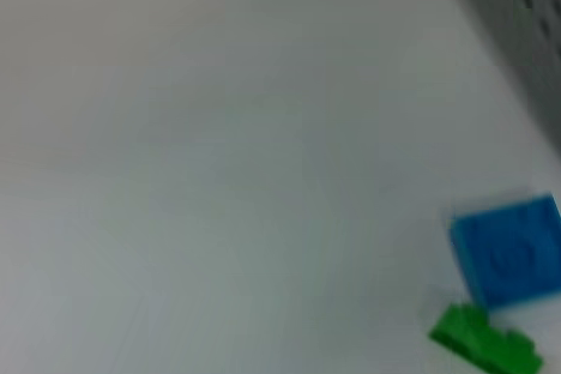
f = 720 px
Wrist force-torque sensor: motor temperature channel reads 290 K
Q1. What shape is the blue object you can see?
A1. Roughly square

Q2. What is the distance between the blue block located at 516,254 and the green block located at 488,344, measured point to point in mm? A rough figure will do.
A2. roughly 34 mm

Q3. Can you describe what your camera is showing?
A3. A blurry view of a plain pale surface with a blue piece and a green piece near the lower right, and a grey object with dark holes in the upper right corner.

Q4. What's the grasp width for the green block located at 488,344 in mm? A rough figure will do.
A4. roughly 14 mm

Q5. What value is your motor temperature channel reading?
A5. 290 K

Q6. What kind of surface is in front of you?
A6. A plain, pale, smooth surface

